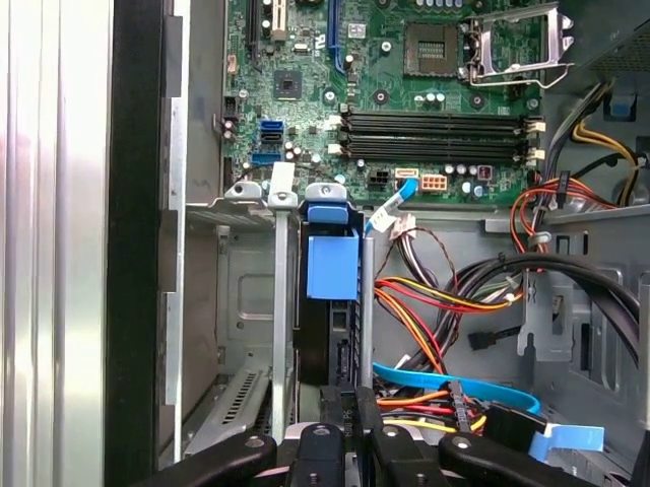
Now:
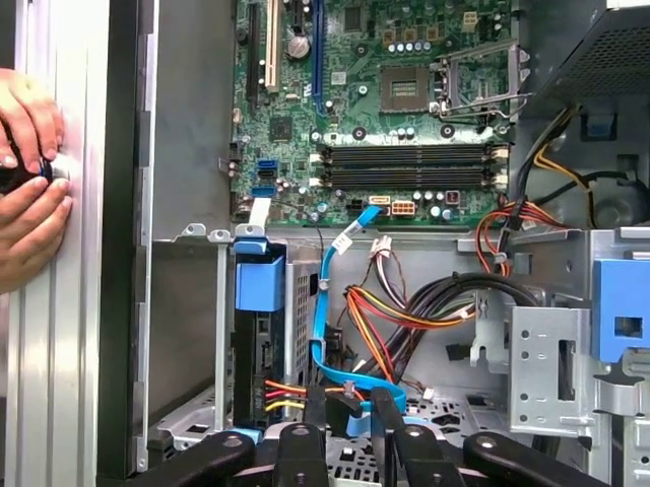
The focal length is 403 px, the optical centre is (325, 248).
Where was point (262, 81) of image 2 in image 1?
[267, 24]
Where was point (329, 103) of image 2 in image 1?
[349, 59]
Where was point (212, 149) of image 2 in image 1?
[207, 102]
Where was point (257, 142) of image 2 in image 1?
[257, 99]
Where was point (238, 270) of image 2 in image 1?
[309, 244]
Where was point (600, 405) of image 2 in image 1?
out of view
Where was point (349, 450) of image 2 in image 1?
hidden
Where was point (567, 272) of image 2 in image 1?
out of view
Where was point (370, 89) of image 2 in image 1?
[393, 47]
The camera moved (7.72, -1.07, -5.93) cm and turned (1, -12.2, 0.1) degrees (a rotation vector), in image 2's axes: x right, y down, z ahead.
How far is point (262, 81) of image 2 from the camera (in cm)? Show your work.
In image 1: (267, 24)
Lens distortion: small
With the camera's turn undone = (267, 24) rotated by (-1, 12.2, -0.1) degrees = (353, 35)
Parallax in x = 353 − 262 = 91 px
Pixels from centre = 353 − 325 = 28 px
Depth = (focal length × move right − pixels from centre × move ahead) ÷ parallax = (403 × 7.72 − 28 × (-5.93)) ÷ 91 = (3111.16 − (-166.04)) ÷ 91 = 3277.2 ÷ 91 = 36.0 cm
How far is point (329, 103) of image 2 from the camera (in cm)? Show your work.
In image 1: (349, 59)
Lens distortion: small
With the camera's turn undone = (349, 59) rotated by (-1, 12.2, -0.1) degrees = (437, 61)
Parallax in x = 437 − 329 = 108 px
Pixels from centre = 437 − 325 = 112 px
Depth = (focal length × move right − pixels from centre × move ahead) ÷ parallax = (403 × 7.72 − 112 × (-5.93)) ÷ 108 = (3111.16 − (-664.16)) ÷ 108 = 3775.32 ÷ 108 = 35.0 cm
